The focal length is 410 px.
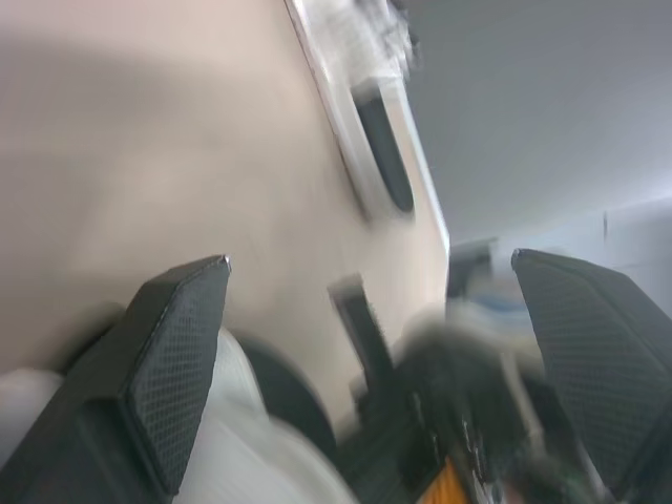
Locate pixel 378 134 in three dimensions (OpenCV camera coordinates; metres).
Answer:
(0.032, -0.093, 0.335)

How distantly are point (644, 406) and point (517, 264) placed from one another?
0.140 ft

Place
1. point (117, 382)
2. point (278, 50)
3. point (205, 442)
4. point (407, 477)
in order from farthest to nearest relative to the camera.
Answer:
point (278, 50), point (407, 477), point (205, 442), point (117, 382)

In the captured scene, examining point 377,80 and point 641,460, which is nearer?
point 641,460

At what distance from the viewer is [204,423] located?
89mm

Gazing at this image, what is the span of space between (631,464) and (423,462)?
7.4cm

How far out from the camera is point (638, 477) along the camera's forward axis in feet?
0.202

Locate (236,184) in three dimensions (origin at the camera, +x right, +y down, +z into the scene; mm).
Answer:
(-44, -28, 177)

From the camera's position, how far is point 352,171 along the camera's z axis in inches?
11.88

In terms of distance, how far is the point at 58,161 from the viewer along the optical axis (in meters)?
0.109

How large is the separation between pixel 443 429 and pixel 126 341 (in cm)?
10.7

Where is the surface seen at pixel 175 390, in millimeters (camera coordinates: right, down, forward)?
(-28, 24, 70)

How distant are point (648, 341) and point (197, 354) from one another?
7.6 centimetres

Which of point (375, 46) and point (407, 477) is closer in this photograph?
point (407, 477)

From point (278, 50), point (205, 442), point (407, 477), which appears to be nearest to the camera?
point (205, 442)

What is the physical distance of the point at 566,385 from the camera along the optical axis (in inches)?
3.09

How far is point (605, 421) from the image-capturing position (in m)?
0.068

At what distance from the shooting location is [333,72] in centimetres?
28.8

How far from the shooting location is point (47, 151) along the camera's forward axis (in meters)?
0.107

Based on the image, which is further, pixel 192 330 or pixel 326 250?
pixel 326 250

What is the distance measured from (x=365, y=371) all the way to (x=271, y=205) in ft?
0.291

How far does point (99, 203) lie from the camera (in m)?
0.117
